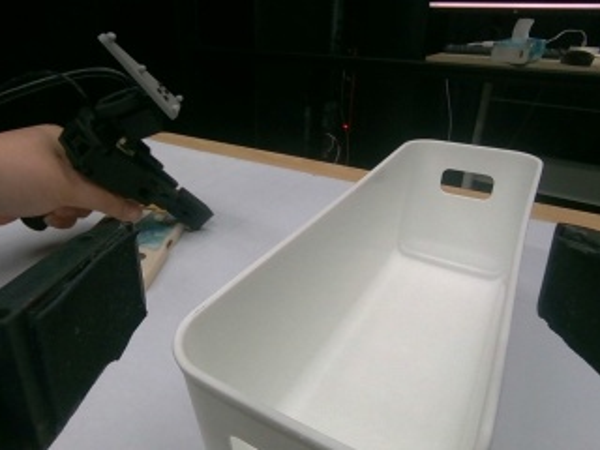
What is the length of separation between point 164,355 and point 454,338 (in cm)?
18.6

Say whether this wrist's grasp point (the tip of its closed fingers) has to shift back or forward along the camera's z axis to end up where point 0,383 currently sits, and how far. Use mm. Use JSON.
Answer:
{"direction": "back", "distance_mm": 55}

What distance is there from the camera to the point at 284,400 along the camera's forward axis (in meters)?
0.215

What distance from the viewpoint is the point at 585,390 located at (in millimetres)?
230

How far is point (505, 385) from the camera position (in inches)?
9.21

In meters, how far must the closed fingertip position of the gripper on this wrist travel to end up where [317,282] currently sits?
0.118

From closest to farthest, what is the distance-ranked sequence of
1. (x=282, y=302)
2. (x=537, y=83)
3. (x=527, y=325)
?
(x=282, y=302) → (x=527, y=325) → (x=537, y=83)

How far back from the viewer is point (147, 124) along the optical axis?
320mm

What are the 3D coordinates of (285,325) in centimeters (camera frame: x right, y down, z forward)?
(-0.7, 5.0, 20.4)

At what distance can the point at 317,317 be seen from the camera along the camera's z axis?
0.238m

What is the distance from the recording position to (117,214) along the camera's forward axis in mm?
336

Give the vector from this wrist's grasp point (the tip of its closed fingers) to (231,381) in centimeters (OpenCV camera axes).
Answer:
(-4.0, 6.0, 6.1)

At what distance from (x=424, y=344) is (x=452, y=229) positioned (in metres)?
0.117

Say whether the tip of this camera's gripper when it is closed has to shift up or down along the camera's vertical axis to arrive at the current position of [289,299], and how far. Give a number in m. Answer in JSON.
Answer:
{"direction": "down", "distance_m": 0.030}

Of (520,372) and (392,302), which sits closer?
(520,372)

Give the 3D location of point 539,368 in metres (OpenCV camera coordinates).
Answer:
(0.146, 0.088, 0.245)

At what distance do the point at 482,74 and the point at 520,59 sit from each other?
5.95 inches

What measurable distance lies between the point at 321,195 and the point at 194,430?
308mm

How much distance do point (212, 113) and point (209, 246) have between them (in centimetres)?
146.6

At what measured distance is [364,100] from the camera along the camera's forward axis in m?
2.071

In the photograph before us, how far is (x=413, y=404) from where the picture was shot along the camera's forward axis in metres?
0.219

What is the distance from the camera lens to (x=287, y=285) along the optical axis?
0.198m

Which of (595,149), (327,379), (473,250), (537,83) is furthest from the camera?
(595,149)

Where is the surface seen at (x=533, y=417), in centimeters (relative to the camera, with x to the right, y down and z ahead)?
(12.6, 10.4, 21.6)

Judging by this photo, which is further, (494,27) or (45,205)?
(494,27)

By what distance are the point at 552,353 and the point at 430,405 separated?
99 mm
